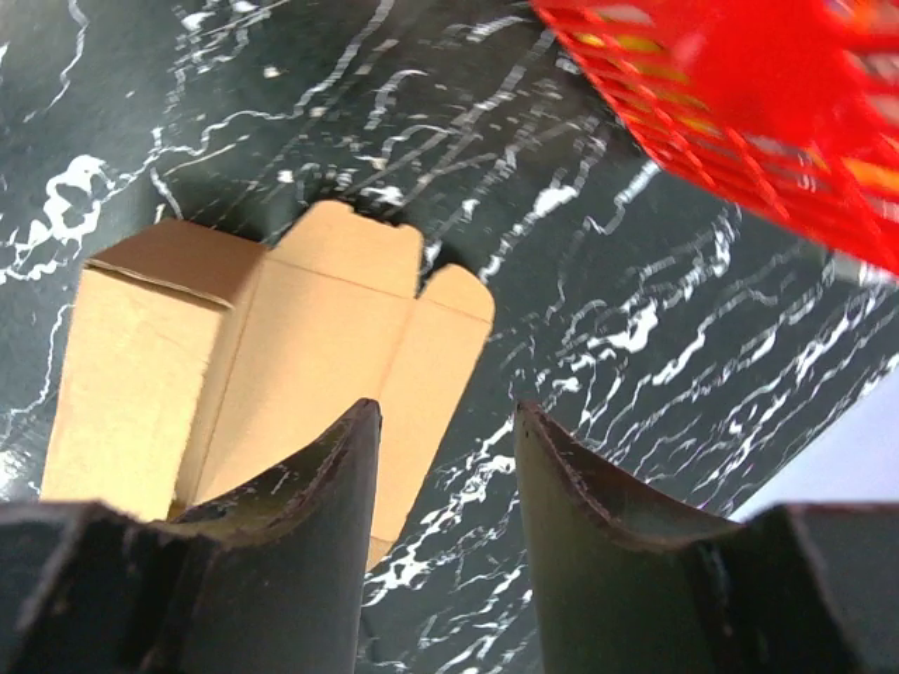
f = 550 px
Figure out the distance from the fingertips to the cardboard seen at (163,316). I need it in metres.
about 0.121 metres
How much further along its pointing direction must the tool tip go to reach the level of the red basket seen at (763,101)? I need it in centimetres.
about 9.5 centimetres
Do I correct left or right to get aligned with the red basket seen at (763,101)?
right
